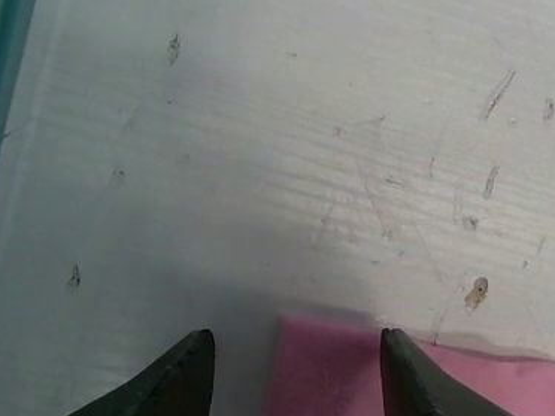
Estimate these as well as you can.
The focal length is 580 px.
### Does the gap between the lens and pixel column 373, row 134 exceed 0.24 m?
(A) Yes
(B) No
(B) No

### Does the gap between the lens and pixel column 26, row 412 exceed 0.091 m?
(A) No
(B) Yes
(B) Yes

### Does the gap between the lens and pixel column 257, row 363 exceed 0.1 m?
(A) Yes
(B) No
(A) Yes

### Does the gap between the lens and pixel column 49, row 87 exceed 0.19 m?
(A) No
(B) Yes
(A) No

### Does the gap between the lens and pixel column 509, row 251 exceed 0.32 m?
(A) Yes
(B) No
(B) No

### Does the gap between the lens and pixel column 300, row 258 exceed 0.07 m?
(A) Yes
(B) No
(A) Yes

